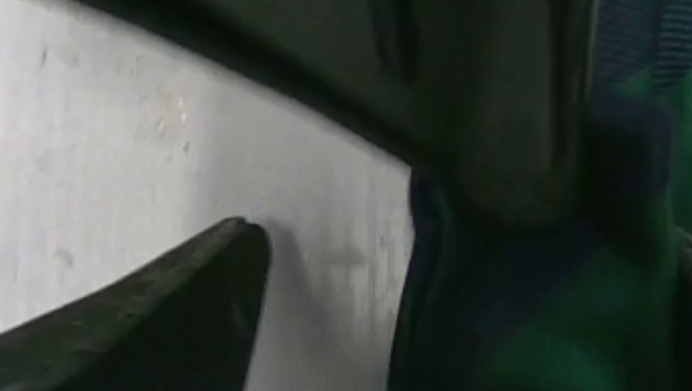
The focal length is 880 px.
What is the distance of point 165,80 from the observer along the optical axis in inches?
6.59

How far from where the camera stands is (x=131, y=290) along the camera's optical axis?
0.115 metres

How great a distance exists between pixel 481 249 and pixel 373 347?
45 mm

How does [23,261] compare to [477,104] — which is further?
[23,261]

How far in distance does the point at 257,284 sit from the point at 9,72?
6.4 centimetres

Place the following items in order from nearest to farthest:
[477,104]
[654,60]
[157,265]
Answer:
[477,104], [157,265], [654,60]

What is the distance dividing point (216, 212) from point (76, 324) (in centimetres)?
6.1

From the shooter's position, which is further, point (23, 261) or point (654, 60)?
point (23, 261)

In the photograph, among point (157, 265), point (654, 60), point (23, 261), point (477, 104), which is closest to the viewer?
point (477, 104)

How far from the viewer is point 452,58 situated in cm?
9.7

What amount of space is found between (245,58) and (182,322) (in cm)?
4.0

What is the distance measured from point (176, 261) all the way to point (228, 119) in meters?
0.045

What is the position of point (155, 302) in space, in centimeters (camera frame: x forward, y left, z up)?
(11.1, 2.2, -1.3)

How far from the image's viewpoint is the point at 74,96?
0.170 m

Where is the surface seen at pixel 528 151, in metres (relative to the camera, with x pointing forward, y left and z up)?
(0.106, -0.022, 0.005)

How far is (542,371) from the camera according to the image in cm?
11.7

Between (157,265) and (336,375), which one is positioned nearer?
(157,265)

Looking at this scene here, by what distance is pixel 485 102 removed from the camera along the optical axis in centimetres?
10.1

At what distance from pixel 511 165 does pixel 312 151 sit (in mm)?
60

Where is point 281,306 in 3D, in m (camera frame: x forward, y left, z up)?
(0.160, 0.011, -0.019)

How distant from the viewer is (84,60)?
17.1 cm

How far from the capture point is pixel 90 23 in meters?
0.171

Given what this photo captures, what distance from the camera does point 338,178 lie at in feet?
0.524
